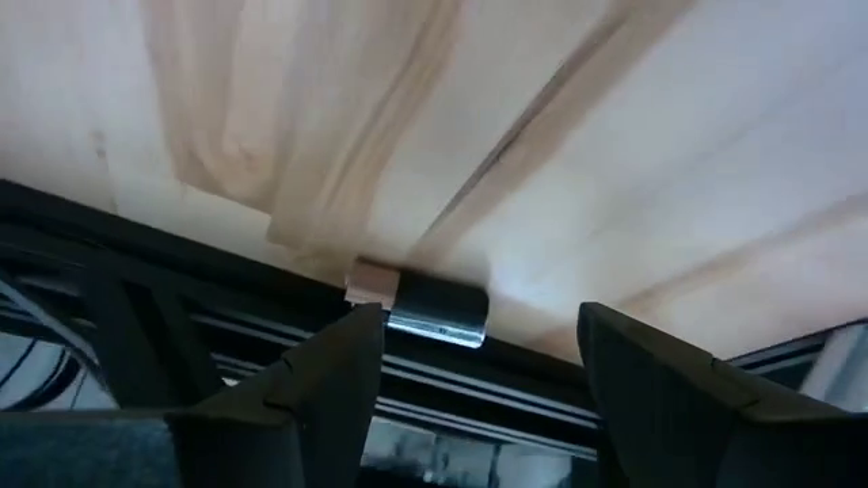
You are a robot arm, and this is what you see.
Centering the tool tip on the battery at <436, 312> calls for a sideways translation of 0.4 in to the left.
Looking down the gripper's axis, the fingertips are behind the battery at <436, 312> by 1.5 in.
